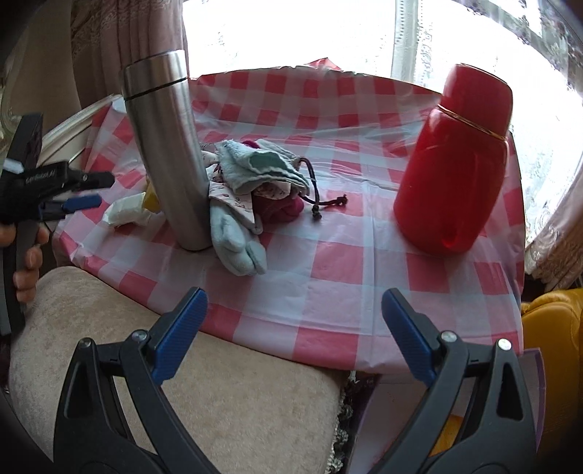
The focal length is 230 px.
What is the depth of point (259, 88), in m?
0.55
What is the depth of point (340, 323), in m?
0.20
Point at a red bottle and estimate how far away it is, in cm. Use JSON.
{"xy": [448, 193], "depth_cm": 19.2}
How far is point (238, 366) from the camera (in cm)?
15.5
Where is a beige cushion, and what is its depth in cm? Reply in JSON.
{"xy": [258, 414], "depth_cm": 11.5}
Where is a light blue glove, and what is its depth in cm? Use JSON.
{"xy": [239, 251], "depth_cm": 17.9}
